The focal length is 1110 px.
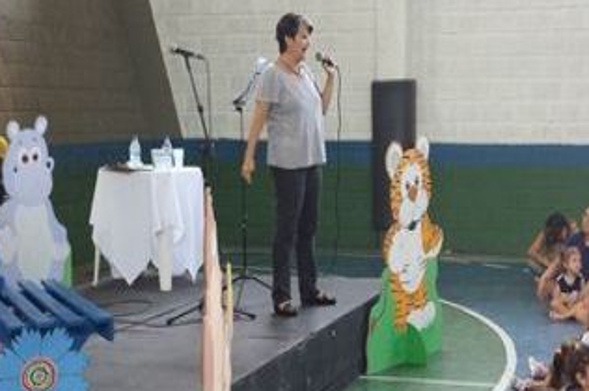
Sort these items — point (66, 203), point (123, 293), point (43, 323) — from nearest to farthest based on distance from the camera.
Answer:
point (43, 323), point (123, 293), point (66, 203)

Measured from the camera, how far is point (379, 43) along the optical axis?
33.0 ft

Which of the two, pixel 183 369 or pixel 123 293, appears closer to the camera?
pixel 183 369

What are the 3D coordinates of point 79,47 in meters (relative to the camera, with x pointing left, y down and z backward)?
(1.83, -1.26, -9.70)

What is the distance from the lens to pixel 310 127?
18.2 ft

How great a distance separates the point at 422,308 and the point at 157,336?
5.06 feet

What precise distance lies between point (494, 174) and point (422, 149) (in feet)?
13.2

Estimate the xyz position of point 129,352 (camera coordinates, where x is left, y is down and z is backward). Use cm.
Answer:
(73, 71, -502)

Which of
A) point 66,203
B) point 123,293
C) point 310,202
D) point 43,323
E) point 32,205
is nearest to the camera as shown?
point 43,323

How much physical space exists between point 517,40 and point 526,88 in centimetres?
44

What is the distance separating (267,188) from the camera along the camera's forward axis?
1071 centimetres

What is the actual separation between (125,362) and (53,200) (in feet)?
14.1

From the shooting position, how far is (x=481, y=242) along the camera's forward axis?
32.8 feet

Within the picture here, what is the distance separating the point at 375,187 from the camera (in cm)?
1008

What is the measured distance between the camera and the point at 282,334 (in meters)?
5.17

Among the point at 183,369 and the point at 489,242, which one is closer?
the point at 183,369

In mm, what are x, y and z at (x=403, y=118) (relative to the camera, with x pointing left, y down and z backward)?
(-978, -694, -9901)

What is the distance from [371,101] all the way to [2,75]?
3.29 meters

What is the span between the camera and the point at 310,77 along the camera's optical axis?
223 inches

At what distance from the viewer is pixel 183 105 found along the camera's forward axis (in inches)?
426

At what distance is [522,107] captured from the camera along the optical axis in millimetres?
9751

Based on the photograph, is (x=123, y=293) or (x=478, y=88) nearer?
(x=123, y=293)

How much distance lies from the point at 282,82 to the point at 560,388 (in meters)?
2.15
